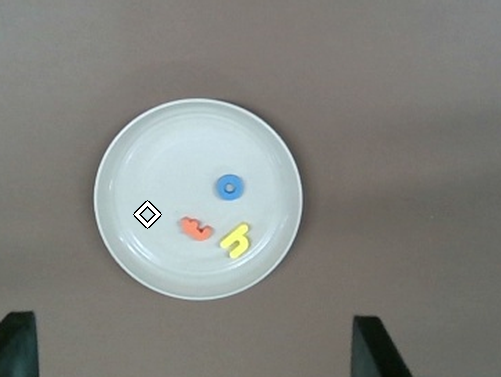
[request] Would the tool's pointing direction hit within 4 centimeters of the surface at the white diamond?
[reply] No
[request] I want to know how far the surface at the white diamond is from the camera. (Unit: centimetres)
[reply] 53.4
